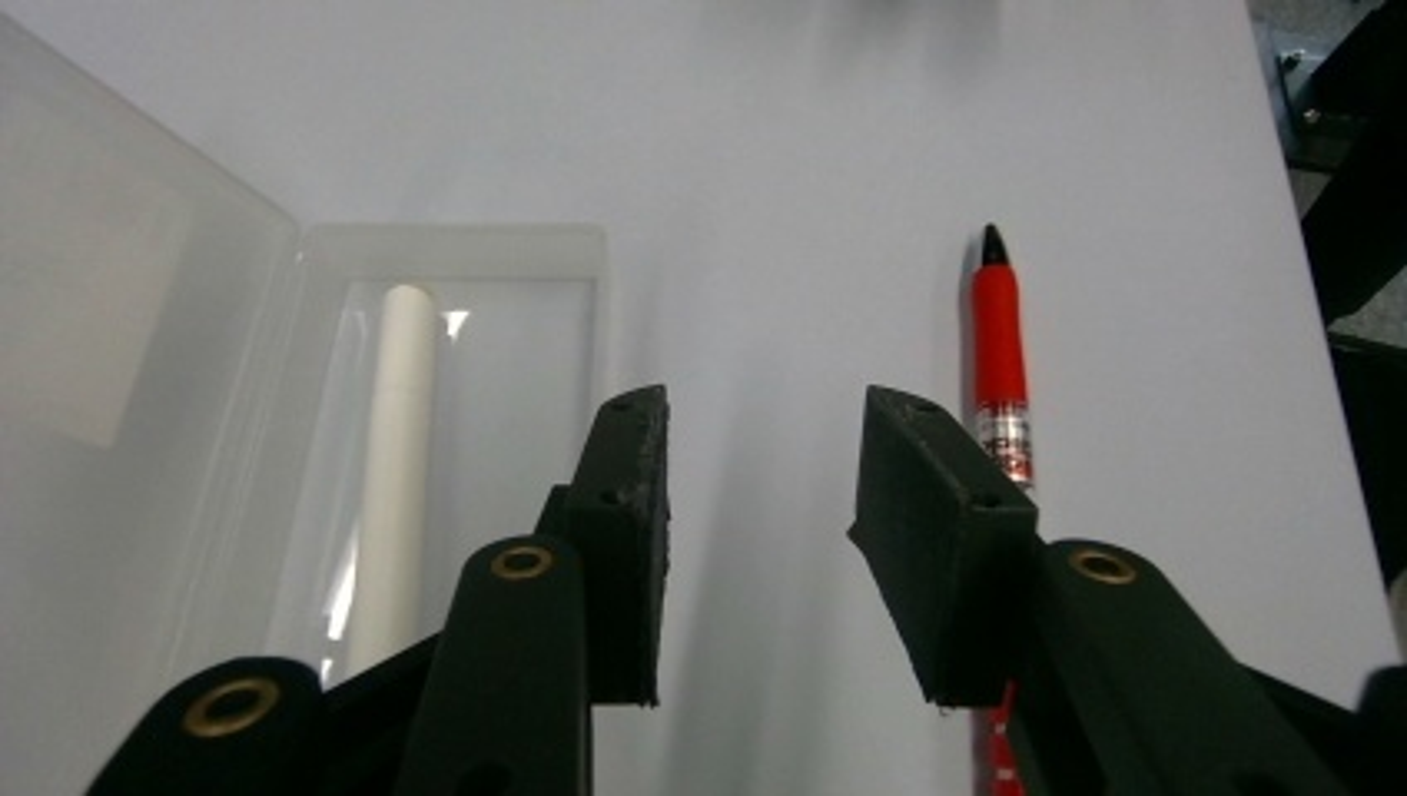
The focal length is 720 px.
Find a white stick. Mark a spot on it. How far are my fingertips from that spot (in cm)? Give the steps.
Where the fingertips would meet: pixel (765, 446), depth ≈ 11.4 cm
White stick: pixel (383, 621), depth ≈ 14.2 cm
Ahead = object depth - fingertip depth = 14.2 - 11.4 = 2.8 cm
Right of the fingertips ≈ -7.3 cm
Down from the fingertips ≈ 3.7 cm
Total distance = √(ahead² + right² + down²) = √(2.8² + (-7.3)² + 3.7²) = 8.6 cm
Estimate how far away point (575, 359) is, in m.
0.18
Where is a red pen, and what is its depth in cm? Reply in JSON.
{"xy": [1003, 422], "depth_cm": 16.1}
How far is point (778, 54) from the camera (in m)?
0.22
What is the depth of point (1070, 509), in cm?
16.4
